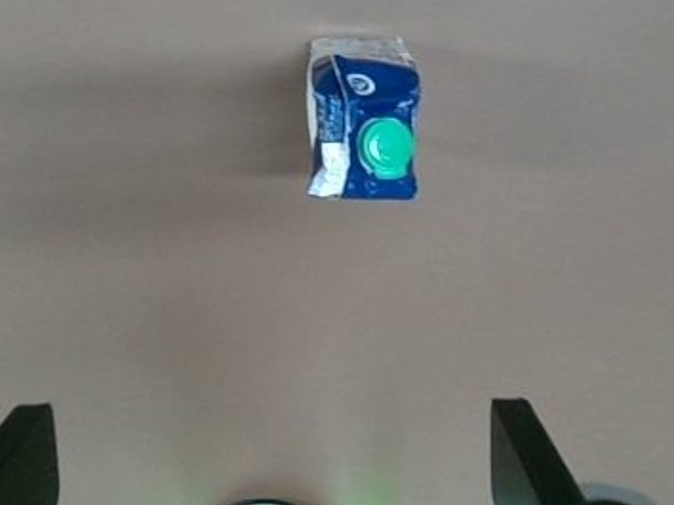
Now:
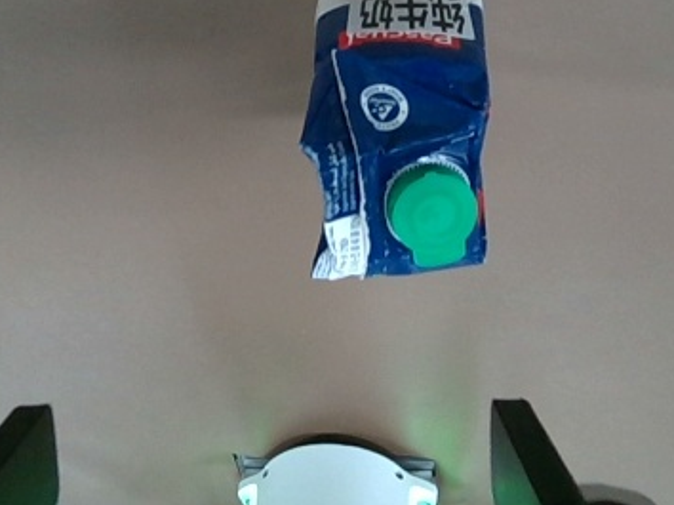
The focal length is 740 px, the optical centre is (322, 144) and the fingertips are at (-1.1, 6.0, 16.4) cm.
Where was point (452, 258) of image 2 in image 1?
[398, 174]
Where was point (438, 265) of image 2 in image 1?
[390, 180]
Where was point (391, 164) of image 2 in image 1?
[363, 118]
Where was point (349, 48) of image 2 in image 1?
[340, 58]
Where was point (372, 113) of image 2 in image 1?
[353, 85]
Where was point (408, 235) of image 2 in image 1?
[373, 155]
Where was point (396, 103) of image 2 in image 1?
[367, 84]
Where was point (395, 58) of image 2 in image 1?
[366, 65]
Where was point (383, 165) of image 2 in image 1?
[358, 118]
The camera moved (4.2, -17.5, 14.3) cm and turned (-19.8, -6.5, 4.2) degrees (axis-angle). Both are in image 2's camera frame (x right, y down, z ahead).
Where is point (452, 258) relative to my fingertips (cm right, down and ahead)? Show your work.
Same point in image 1: (398, 174)
Lens distortion: small
Corrected for the turn = (398, 174) rotated by (19.8, 6.5, -4.2) degrees = (483, -101)
Disparity in y = -101 − 258 = -359 px
Pixels from centre = -101 − 144 = -245 px
Depth = (focal length × move down − pixels from centre × move ahead) ÷ disparity = (740 × (-17.5) − (-245) × 14.3) ÷ (-359) = (-12950 − (-3503.5)) ÷ (-359) = -9446.5 ÷ (-359) = 26.3 cm
Right of the camera = (x − centre x) × depth ÷ focal length = (452 − 322) × 26.3 ÷ 740 = 4.6 cm
Down from the camera = (y − centre y) × depth ÷ focal length = (258 − 144) × 26.3 ÷ 740 = 4.1 cm
From the fingertips = (right, down, depth) − fingertips = (4.6, 4.1, 26.3) − (-1.1, 6.0, 16.4) = (5.7, -1.9, 9.9) cm
If I closed now, would that point be between the fingertips? no
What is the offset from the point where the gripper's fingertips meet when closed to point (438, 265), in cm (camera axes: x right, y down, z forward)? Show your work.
Same point in image 1: (390, 180)
Lens distortion: small
Corrected for the turn = (390, 180) rotated by (19.8, 6.5, -4.2) degrees = (475, -93)
Disparity in y = -93 − 265 = -358 px
Pixels from centre = -93 − 144 = -237 px
Depth = (focal length × move down − pixels from centre × move ahead) ÷ disparity = (740 × (-17.5) − (-237) × 14.3) ÷ (-358) = (-12950 − (-3389.1)) ÷ (-358) = -9560.9 ÷ (-358) = 26.7 cm
Right of the camera = (x − centre x) × depth ÷ focal length = (438 − 322) × 26.7 ÷ 740 = 4.2 cm
Down from the camera = (y − centre y) × depth ÷ focal length = (265 − 144) × 26.7 ÷ 740 = 4.4 cm
From the fingertips = (right, down, depth) − fingertips = (4.2, 4.4, 26.7) − (-1.1, 6.0, 16.4) = (5.3, -1.6, 10.3) cm
If I closed now, would that point be between the fingertips? no
